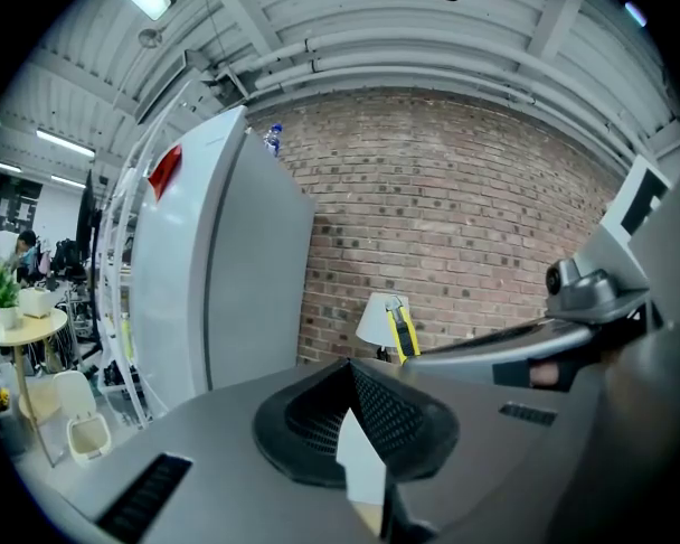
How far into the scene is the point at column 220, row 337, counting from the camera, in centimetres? 36.0
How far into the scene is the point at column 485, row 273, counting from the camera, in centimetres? 63.9
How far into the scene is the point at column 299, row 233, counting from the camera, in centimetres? 69.0
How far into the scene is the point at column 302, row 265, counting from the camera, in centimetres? 75.9
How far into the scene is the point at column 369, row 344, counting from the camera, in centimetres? 76.5
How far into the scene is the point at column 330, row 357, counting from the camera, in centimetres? 81.0
